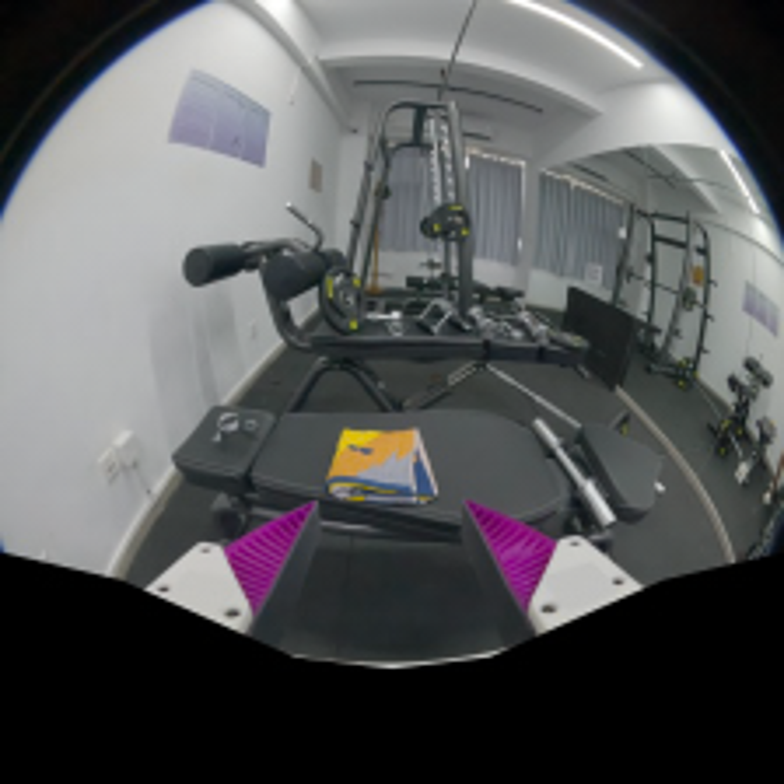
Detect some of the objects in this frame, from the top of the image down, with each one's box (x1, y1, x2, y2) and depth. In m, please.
grey curtain: [378, 150, 522, 262]; 3.983 m
grey curtain: [536, 175, 626, 290]; 4.138 m
black weight plate: [318, 266, 364, 332]; 1.091 m
black weight bench: [172, 406, 662, 542]; 0.608 m
silver metal handle: [532, 420, 616, 528]; 0.544 m
folded yellow blue cloth: [326, 430, 438, 504]; 0.593 m

